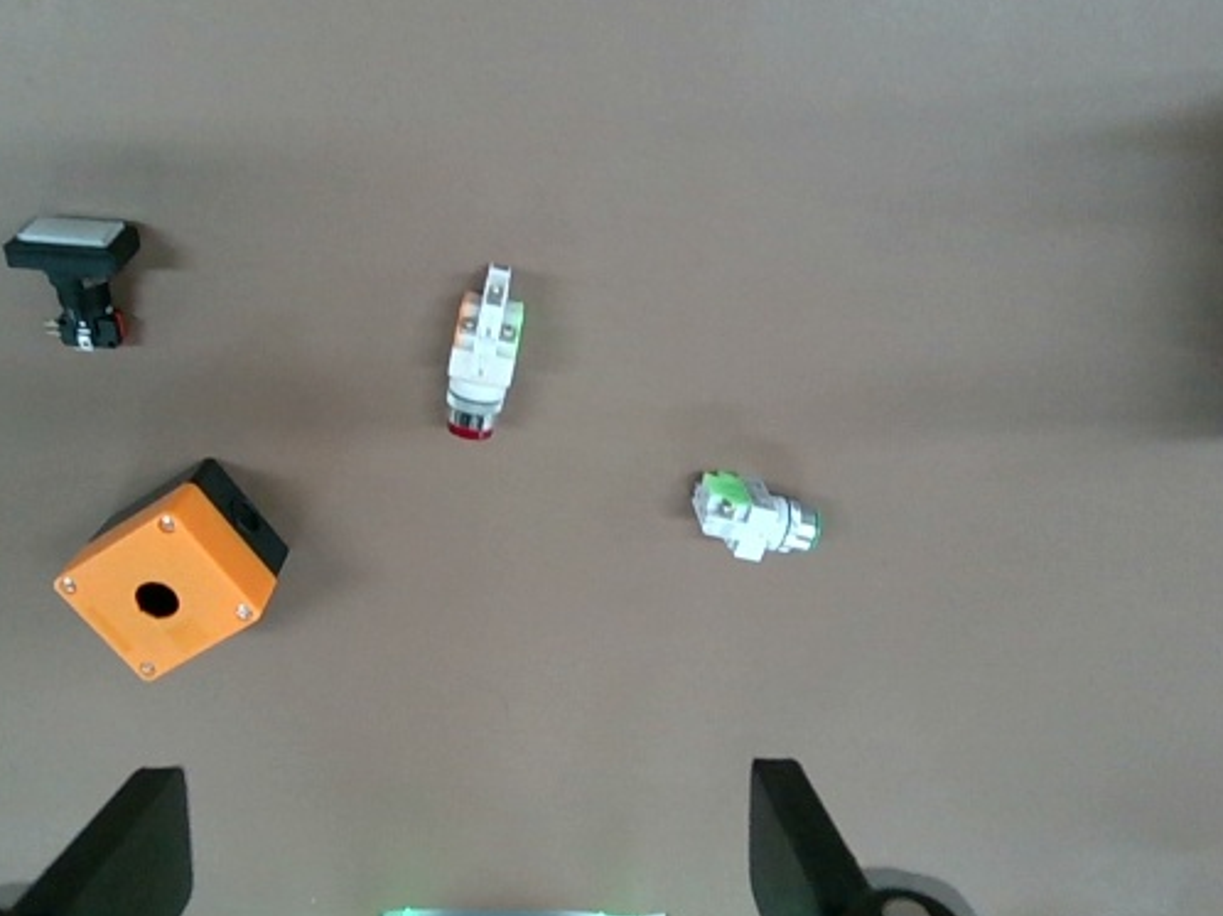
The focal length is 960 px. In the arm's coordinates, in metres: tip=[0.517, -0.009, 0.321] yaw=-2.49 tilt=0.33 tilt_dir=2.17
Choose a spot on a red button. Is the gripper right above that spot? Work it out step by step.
Red button: at (482, 354)
Where the gripper would land: (522, 277)
Error right in the image ≈ -0.018 m
Error up in the image ≈ -0.027 m
Image right, in the arm's axes = (cos(yaw), sin(yaw)) = (cos(-2.49), sin(-2.49)) = (-0.795, -0.606)
Image up, in the arm's axes = (-sin(yaw), cos(yaw)) = (0.606, -0.795)
Move = error right × image right + error up × image up = -0.018 × (-0.795, -0.606) + (-0.027) × (0.606, -0.795) = (-0.002, 0.032) m
New position = tip + move = (0.517, -0.009) + (-0.002, 0.032) = (0.515, 0.023) m
Length of the move = √((-0.002)² + 0.032²) = 0.032 m
Lined up (within 0.02 m)? 0.032 ≥ 0.02, so no
